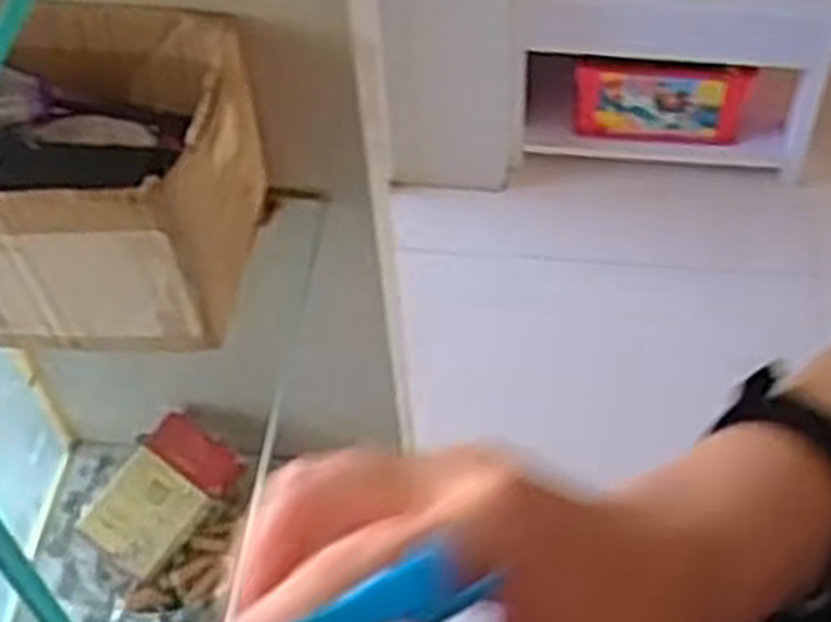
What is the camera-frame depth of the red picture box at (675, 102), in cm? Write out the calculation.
Edge pixels: (572, 97), (745, 107)
Actual span parallel to the image plane ≈ 25.4 cm
Span in pixels = √((745 - 572)² + (107 - 97)²) = 173 px
Focal length ≈ 1170 px
Distance from the camera = focal length · actual span / span in pixels = 1170 · 25.4 / 173 = 171.8 cm
